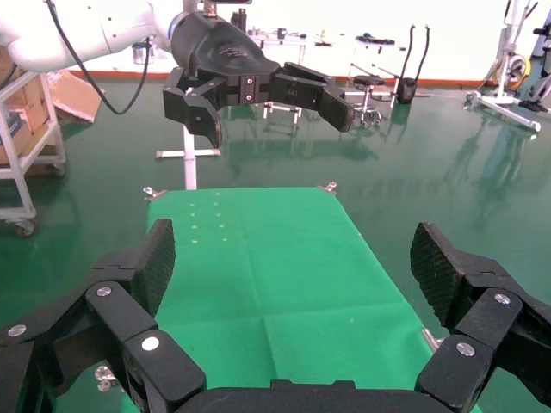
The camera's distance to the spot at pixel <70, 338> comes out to 91 mm.
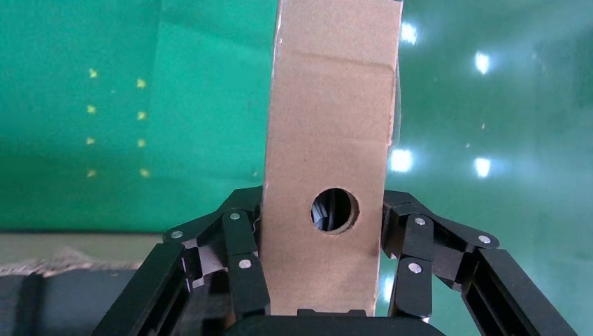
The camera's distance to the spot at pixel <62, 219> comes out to 463 mm.
